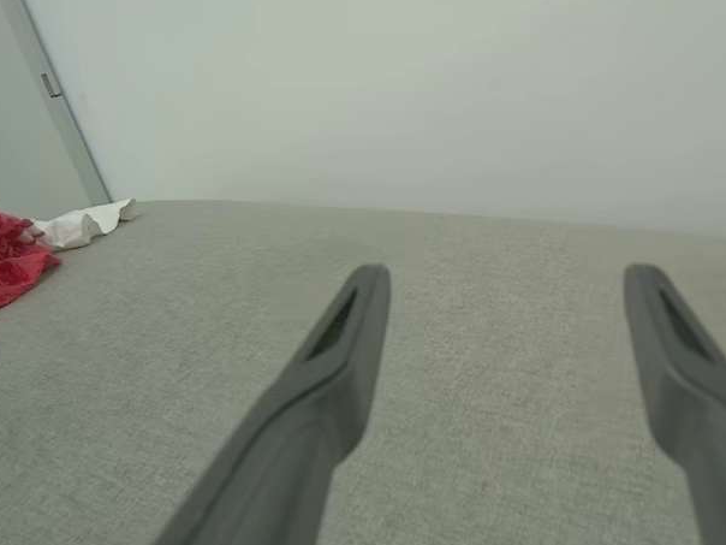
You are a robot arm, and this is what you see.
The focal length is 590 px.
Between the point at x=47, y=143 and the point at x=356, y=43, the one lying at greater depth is the point at x=47, y=143.
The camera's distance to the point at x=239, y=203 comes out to 64 centimetres.
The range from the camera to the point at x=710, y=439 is 7 centimetres.
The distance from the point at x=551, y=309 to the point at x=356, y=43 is 47 centimetres.
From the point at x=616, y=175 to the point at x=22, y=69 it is 88 centimetres.
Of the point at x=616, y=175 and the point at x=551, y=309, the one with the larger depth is the point at x=616, y=175.
